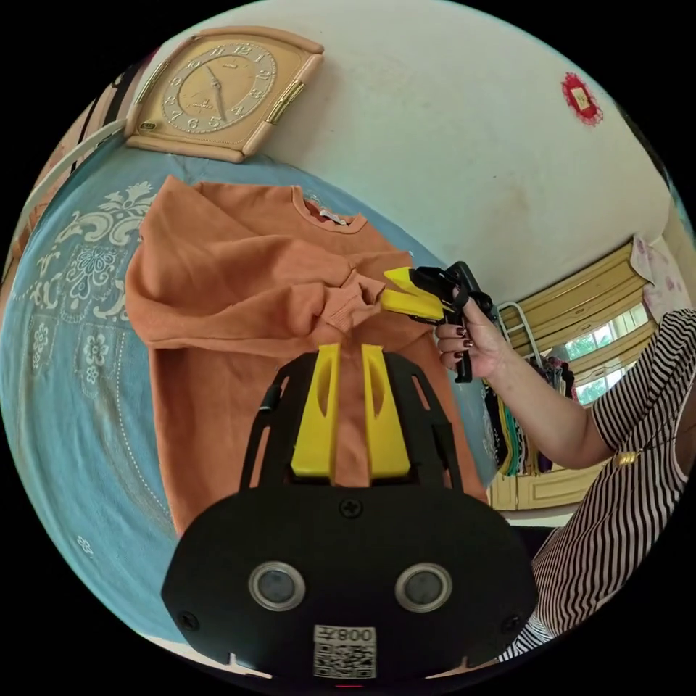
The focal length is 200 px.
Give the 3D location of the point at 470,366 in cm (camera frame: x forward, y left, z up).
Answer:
(26.9, -17.5, -1.8)

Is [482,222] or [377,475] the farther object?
[482,222]

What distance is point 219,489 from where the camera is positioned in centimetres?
16.7

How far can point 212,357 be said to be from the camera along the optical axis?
214 millimetres

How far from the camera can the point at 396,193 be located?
619 millimetres

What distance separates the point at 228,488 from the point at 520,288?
2071 mm

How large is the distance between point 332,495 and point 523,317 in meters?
2.075

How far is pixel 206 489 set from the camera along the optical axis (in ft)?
0.521

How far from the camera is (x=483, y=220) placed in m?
0.732

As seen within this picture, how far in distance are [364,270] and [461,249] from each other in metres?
0.821

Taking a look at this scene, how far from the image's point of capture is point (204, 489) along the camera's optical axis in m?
0.157

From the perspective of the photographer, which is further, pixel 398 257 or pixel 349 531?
pixel 398 257

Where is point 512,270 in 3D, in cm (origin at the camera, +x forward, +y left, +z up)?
(109.8, -114.1, 58.5)

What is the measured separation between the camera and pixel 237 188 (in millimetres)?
294

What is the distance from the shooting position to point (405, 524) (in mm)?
42

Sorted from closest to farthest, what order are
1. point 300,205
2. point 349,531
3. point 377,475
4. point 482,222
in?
point 349,531, point 377,475, point 300,205, point 482,222

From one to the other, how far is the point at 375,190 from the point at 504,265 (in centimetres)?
103.4

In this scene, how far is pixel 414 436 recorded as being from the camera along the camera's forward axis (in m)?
0.072

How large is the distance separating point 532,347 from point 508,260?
33.91 inches

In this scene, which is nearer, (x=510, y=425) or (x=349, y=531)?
(x=349, y=531)

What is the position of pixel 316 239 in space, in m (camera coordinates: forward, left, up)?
(0.396, 0.073, 0.245)

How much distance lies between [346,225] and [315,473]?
1.830 ft

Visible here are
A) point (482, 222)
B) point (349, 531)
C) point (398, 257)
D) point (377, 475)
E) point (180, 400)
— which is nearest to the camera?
point (349, 531)
